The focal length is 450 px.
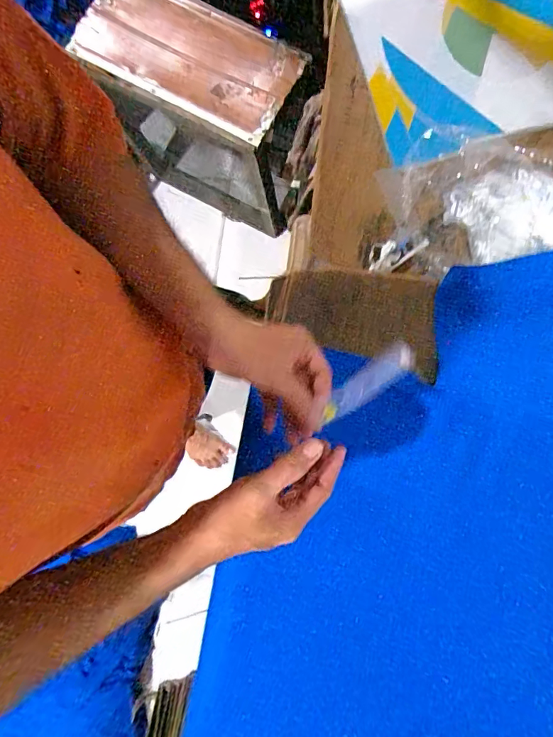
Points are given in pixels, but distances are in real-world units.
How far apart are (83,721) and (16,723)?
194mm

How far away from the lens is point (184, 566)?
374mm

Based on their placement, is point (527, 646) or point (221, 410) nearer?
point (527, 646)

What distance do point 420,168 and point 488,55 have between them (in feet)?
0.669

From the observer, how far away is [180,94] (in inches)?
33.99

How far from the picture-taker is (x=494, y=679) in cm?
60.7

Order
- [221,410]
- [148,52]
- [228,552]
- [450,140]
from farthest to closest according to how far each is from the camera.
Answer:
[221,410]
[148,52]
[450,140]
[228,552]

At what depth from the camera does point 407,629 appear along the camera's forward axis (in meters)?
0.631

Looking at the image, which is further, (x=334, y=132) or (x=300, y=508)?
(x=334, y=132)

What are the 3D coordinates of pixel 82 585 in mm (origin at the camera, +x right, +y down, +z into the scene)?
(-147, 161, 376)

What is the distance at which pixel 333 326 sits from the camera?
0.594 m

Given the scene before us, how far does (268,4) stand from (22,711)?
203.7cm

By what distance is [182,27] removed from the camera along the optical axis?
2.830ft

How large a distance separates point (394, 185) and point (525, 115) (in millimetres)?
230

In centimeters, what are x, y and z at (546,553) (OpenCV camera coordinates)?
(35.7, 23.6, 61.3)

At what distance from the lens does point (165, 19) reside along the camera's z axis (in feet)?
2.822

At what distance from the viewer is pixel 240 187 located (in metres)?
1.364

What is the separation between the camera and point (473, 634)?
62.1 centimetres

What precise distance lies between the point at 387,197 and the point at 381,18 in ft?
0.966

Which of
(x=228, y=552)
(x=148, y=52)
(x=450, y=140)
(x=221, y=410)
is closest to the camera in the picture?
(x=228, y=552)

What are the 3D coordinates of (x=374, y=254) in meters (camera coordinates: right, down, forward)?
(0.139, -0.164, 0.604)

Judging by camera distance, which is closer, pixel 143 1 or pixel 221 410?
pixel 143 1

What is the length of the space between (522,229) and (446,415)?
0.927ft
